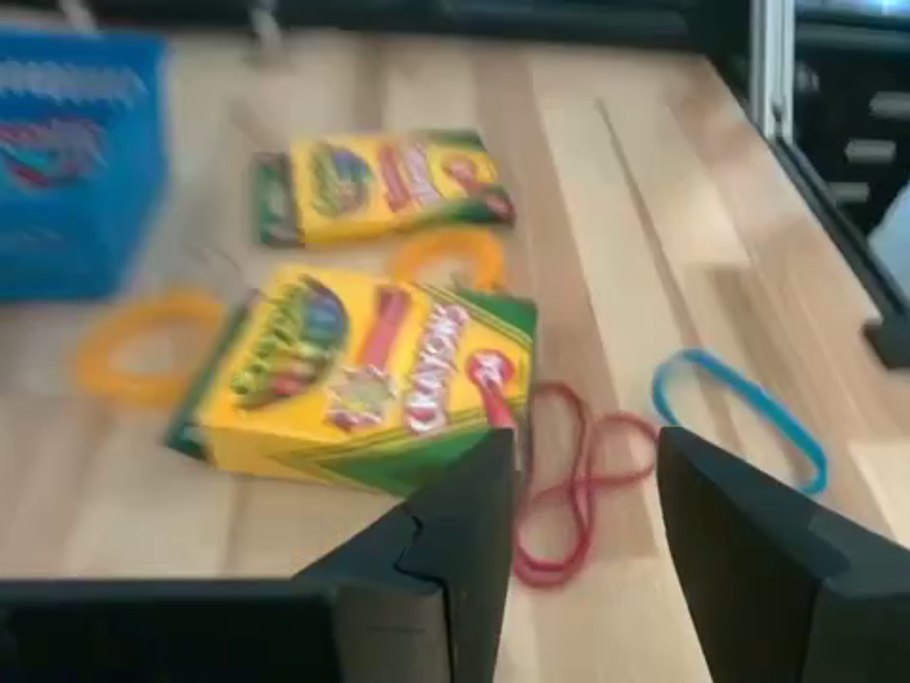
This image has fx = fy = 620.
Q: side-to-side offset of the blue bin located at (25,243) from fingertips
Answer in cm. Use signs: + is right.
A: -18.0
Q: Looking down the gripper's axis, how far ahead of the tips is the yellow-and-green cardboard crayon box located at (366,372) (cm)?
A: 8.4
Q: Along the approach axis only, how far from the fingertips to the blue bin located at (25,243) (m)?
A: 0.104
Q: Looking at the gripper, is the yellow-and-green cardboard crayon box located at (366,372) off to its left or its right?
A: left
